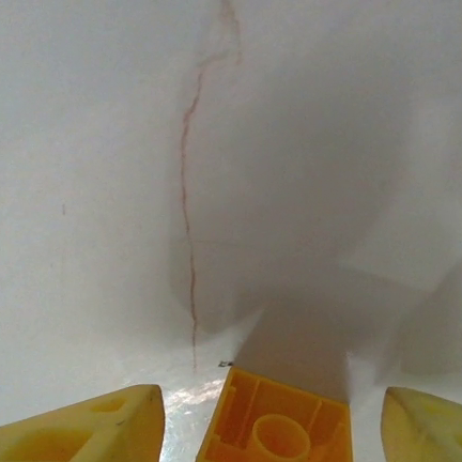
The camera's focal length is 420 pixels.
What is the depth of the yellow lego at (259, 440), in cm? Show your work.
Real size ≈ 3.1 cm
Endpoints: (204, 440), (350, 440)
Apparent size = 350 - 204 = 146 px
Distance from the camera = focal length · real size / apparent size = 420 · 3.1 / 146 = 8.9 cm
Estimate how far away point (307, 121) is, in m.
0.08
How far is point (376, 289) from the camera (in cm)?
9.3
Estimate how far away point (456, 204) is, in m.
0.08
